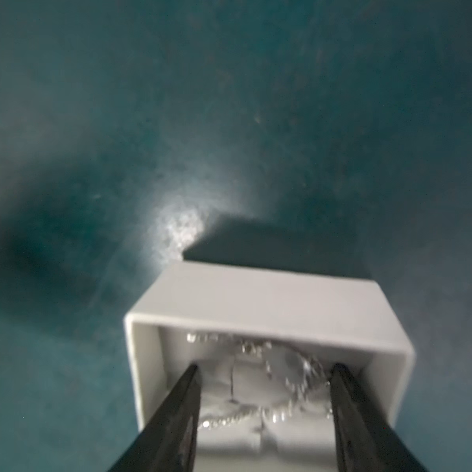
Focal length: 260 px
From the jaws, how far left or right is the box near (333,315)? Right 2.0 centimetres.
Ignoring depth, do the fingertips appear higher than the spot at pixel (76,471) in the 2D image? Yes.
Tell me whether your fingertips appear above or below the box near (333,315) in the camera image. Below.
